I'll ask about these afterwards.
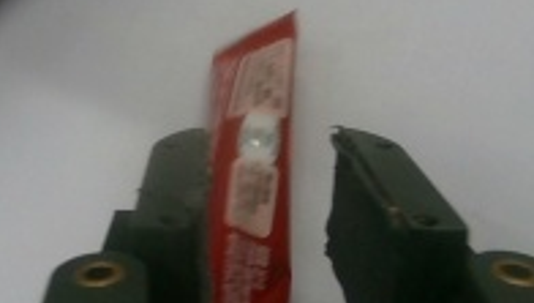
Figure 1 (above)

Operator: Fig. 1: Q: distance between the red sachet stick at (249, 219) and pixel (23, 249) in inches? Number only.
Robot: 2.3
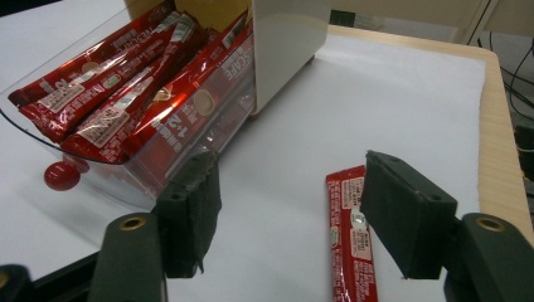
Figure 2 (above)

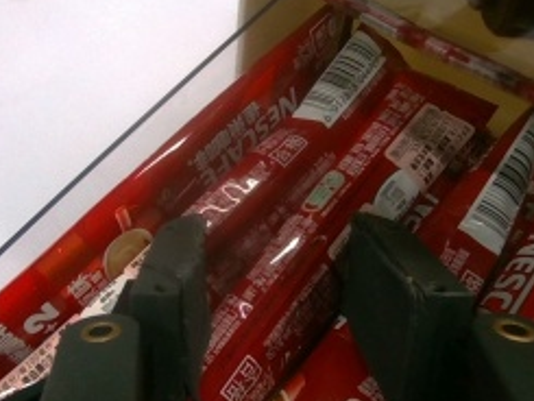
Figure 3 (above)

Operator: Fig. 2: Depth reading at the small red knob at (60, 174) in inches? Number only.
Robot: 6.1
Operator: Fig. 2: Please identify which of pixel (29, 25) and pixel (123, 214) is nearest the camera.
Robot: pixel (123, 214)
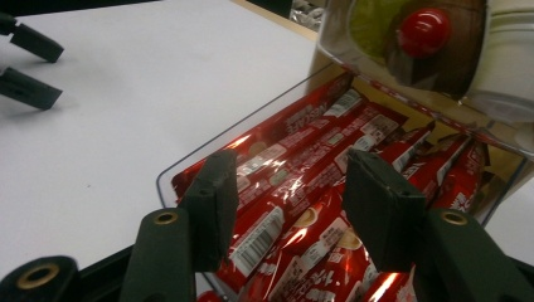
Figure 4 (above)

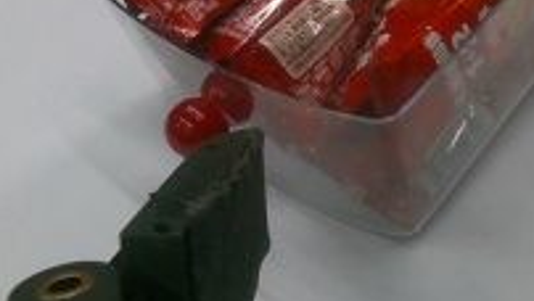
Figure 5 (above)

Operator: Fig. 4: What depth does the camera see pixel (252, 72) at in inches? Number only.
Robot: 13.5
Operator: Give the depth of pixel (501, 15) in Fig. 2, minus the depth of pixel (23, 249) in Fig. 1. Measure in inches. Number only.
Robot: 42.1
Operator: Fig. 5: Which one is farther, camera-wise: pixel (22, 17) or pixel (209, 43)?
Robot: pixel (22, 17)
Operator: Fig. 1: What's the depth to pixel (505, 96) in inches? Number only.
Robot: 6.9
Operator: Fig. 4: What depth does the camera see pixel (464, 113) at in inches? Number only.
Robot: 4.9
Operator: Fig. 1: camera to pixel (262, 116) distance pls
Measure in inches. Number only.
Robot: 5.3
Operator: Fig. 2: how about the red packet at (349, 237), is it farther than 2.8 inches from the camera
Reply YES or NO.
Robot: YES
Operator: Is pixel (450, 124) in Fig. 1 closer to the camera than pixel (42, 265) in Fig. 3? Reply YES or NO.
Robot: NO
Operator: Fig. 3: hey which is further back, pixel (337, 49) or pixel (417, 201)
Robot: pixel (337, 49)
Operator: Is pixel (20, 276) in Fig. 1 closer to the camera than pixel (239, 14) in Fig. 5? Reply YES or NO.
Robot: YES
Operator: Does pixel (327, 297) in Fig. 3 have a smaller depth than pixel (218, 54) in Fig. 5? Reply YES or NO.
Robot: YES
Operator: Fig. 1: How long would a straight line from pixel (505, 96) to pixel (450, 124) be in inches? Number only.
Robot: 0.8
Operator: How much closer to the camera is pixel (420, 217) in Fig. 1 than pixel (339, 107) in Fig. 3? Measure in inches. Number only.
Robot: 2.1
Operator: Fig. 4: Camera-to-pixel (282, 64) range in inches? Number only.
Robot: 14.3
